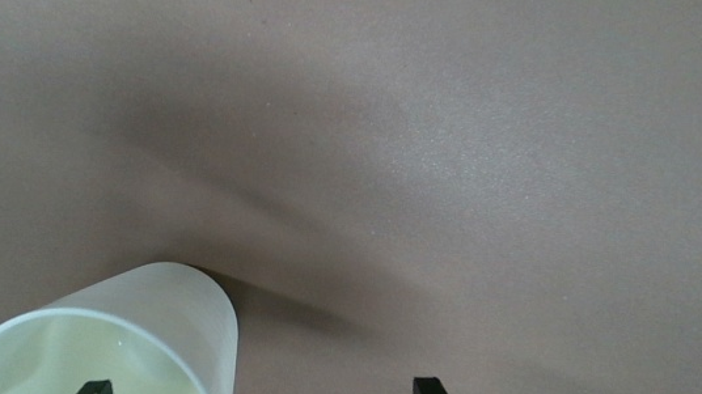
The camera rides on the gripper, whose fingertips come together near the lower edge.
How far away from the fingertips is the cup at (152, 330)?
Approximately 5.2cm.

